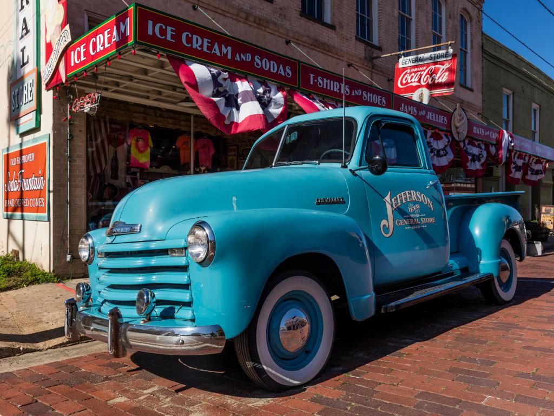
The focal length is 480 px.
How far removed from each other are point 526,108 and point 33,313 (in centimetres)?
2243

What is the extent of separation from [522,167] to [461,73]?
434 cm

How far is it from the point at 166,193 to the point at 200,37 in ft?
13.0

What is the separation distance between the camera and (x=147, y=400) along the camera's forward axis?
125 inches

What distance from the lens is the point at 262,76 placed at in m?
7.54

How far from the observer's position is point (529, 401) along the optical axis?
2.98 meters

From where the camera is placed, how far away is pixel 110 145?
861cm

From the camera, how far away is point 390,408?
292 centimetres

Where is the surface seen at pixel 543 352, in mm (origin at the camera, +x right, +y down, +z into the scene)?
(2217, 1197, 3977)

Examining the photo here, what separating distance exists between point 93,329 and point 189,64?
4.32 meters

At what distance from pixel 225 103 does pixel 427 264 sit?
12.1 ft

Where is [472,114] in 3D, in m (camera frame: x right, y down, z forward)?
(7.10, -3.40, 17.42)

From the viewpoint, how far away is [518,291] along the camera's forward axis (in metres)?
6.92

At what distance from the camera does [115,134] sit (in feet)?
28.6

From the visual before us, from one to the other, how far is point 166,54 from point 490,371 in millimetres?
5173

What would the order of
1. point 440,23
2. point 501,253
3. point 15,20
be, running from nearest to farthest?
1. point 501,253
2. point 15,20
3. point 440,23

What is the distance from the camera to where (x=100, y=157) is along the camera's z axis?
27.6ft

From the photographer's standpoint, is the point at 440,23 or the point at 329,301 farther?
the point at 440,23

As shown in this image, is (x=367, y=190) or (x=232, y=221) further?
(x=367, y=190)

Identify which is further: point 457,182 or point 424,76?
point 457,182

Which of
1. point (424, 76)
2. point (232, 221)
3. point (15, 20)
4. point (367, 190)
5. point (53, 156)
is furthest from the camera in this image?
point (424, 76)

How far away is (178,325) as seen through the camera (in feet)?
9.37

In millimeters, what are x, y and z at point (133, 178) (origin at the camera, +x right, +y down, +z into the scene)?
(-2711, -557, 9039)
